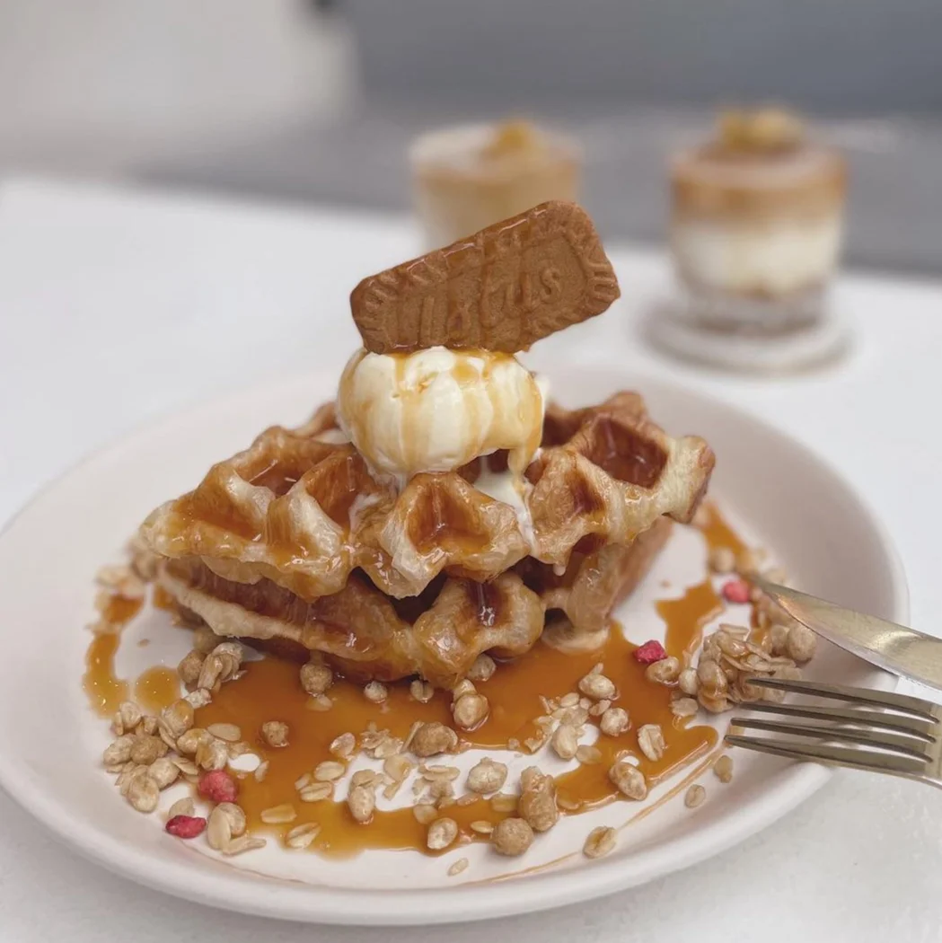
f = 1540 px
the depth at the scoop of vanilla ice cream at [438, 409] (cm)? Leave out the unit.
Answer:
36
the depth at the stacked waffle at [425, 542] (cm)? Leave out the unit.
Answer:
36
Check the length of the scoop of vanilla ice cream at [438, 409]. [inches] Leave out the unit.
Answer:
2
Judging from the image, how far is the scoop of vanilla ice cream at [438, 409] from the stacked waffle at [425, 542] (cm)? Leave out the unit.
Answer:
3
